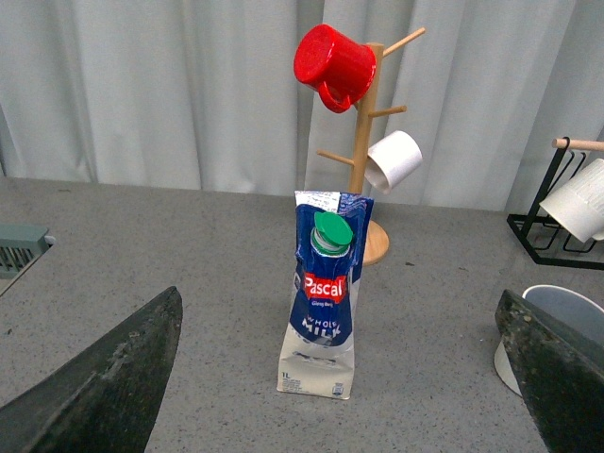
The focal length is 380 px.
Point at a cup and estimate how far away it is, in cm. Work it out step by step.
Location: (394, 156)
Edges: (368, 180), (413, 139)
Size in the image = √((413 - 368)² + (180 - 139)²) = 61 px
Physical size ≈ 9.0 cm
Distance = focal length × physical size / size in the image = 380 × 9.0 / 61 = 56.1 cm
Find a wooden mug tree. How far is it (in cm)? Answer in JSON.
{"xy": [378, 243], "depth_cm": 58.7}
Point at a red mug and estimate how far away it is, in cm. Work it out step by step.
Location: (336, 65)
Edges: (297, 50), (368, 87)
Size in the image = √((368 - 297)² + (87 - 50)²) = 80 px
Physical size ≈ 9.1 cm
Distance = focal length × physical size / size in the image = 380 × 9.1 / 80 = 43.2 cm
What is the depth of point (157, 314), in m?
0.085
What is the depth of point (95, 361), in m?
0.070
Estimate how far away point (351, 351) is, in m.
0.325
